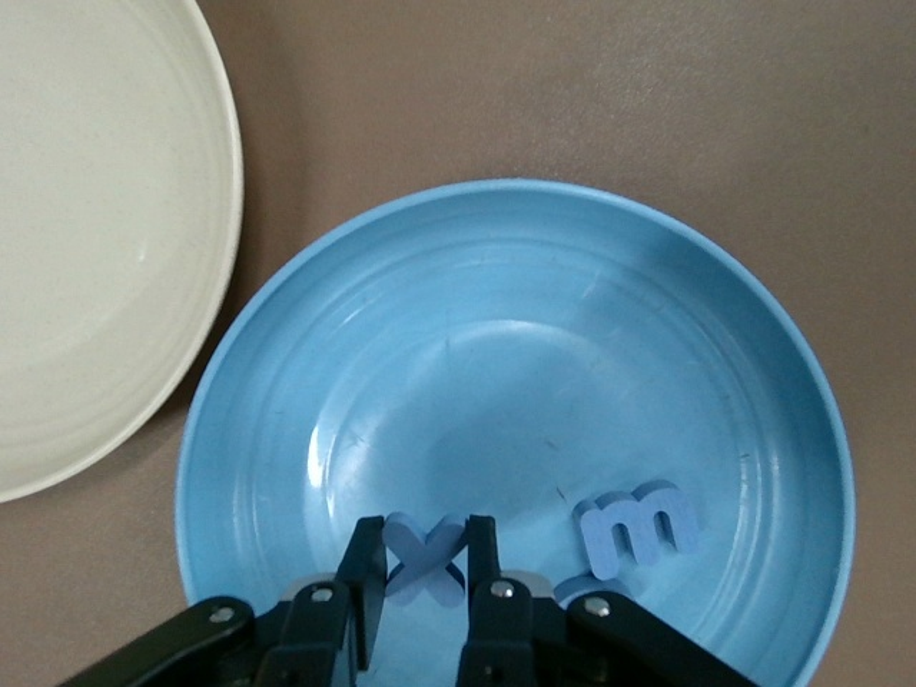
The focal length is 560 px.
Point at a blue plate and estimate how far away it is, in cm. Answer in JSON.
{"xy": [510, 351], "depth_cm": 17.9}
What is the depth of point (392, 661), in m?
0.186
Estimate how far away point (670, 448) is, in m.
0.179
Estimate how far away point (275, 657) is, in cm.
9.0
